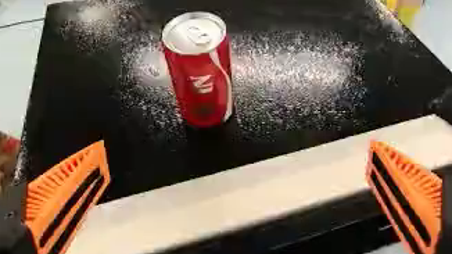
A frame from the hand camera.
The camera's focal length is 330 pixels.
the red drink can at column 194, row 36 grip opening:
5.0 cm
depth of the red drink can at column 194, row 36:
27.4 cm
